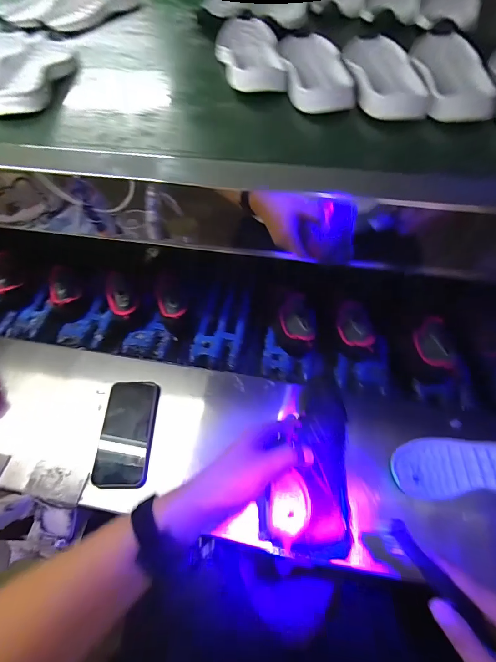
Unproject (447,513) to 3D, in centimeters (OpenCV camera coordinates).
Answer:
(62.3, 57.0, 102.6)

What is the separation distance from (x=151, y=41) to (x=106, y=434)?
0.649 m

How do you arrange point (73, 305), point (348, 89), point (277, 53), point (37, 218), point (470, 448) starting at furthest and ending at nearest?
point (37, 218) > point (73, 305) > point (470, 448) > point (277, 53) > point (348, 89)

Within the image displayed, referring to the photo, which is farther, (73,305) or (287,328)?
(73,305)

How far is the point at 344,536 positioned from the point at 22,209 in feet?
3.517

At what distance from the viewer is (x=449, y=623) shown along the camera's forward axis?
0.971 ft

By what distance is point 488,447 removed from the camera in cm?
49.2

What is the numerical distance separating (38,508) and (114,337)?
317mm

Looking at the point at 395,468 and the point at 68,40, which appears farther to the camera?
the point at 68,40

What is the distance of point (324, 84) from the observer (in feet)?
1.287

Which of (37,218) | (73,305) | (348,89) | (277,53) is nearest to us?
(348,89)

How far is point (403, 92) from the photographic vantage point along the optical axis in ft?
1.226

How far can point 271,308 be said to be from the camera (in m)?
0.676

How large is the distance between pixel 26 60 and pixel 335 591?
0.967 m

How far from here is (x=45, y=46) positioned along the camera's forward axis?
52.3 cm

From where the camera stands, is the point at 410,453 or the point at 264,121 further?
the point at 410,453

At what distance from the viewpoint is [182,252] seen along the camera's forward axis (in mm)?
697

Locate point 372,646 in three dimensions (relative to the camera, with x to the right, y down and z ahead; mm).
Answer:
(194, 493, 513)

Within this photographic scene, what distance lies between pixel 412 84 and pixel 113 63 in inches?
17.05

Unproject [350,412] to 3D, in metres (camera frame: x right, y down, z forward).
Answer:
(0.190, 0.151, 0.608)

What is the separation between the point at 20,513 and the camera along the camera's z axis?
455 millimetres

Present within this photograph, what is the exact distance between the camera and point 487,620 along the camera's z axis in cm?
28.2

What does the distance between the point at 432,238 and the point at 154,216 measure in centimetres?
68.7
